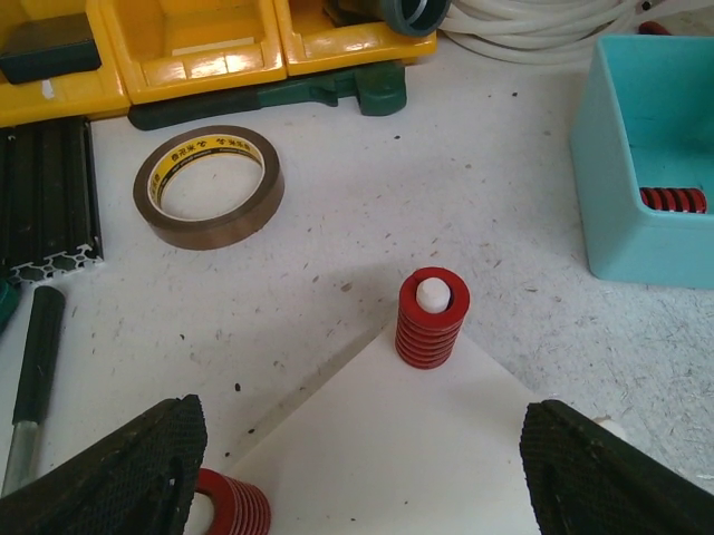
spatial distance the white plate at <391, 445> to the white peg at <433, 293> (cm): 8.3
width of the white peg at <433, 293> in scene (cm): 1.4
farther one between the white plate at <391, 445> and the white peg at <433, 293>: white plate
